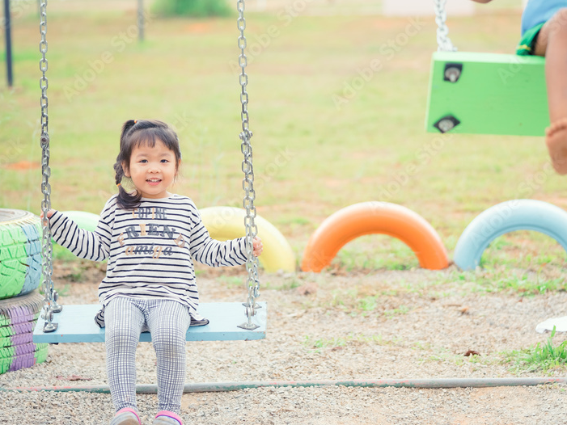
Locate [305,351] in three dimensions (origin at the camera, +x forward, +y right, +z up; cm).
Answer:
(428, 11, -70)

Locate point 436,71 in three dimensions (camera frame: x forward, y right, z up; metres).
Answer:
(3.87, 0.70, 0.65)

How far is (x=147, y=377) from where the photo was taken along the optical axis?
13.1ft

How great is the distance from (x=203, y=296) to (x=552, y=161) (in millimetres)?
2499

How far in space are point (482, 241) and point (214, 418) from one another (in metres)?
2.55

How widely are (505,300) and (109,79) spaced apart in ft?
38.7

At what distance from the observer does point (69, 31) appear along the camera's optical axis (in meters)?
22.4

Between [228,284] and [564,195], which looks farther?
[564,195]

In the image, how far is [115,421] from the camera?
2903mm

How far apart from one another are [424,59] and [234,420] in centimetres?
1399

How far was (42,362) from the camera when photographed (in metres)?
4.24

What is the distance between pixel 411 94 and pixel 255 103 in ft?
8.16

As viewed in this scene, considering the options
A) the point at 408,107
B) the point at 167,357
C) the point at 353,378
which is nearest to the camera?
the point at 167,357

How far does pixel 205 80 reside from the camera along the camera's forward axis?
593 inches

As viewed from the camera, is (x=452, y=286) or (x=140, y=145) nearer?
(x=140, y=145)

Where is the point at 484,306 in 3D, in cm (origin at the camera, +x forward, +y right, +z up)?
(478, 113, -53)

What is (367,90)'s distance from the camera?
544 inches

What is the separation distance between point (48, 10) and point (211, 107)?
1743cm

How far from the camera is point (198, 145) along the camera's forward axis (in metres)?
9.95

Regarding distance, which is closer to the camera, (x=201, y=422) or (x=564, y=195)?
(x=201, y=422)

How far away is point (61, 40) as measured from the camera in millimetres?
20339

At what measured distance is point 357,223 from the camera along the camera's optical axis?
5.49 m

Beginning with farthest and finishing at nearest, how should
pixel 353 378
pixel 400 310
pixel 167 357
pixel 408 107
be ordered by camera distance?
pixel 408 107 > pixel 400 310 > pixel 353 378 > pixel 167 357
